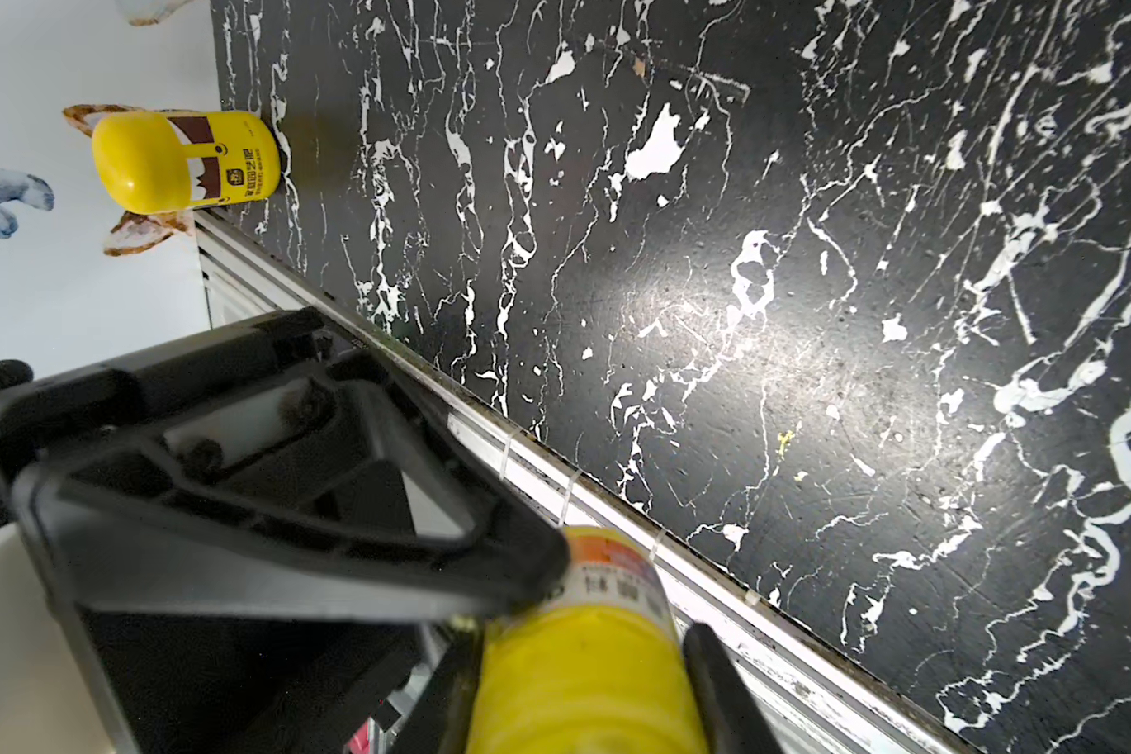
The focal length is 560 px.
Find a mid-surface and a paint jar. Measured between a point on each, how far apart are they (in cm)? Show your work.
Mid-surface: pixel (866, 172), depth ≈ 24.9 cm
Paint jar: pixel (585, 736), depth ≈ 6.6 cm
Difference across the image ≈ 16.8 cm
Depth difference = 24.9 − 6.6 = 18.3 cm
Distance = √(difference across the image² + depth difference²) = √(16.8² + 18.3²) = 24.8 cm
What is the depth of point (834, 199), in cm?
25.9
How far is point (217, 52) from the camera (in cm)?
50.7
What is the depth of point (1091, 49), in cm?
19.9
